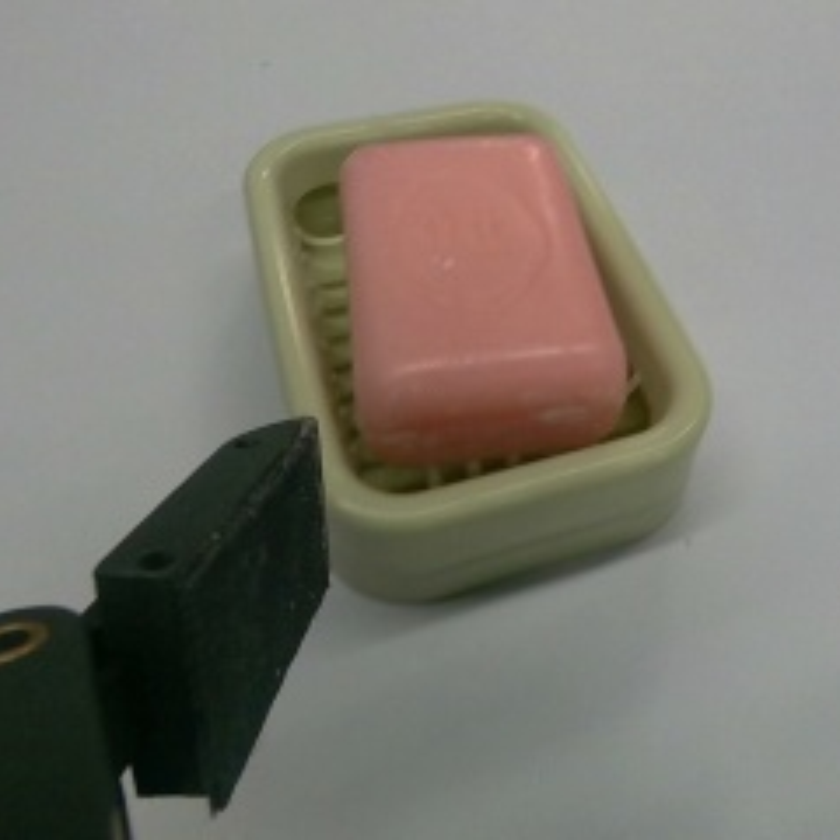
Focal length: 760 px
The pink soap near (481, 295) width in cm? roughly 5.1cm
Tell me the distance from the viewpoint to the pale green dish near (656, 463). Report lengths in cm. roughly 14.8cm
